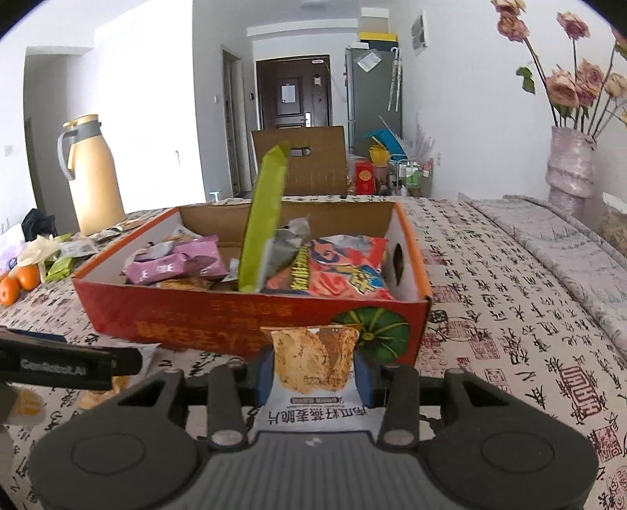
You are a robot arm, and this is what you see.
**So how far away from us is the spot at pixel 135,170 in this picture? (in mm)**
2490

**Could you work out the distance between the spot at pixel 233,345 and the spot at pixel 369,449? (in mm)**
177

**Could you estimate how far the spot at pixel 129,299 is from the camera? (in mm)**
207

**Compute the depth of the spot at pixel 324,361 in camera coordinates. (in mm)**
136

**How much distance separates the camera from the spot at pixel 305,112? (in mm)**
4072

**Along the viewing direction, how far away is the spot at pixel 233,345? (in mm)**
213

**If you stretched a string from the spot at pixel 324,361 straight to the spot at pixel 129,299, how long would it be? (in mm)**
174

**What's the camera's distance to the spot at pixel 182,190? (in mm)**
2615

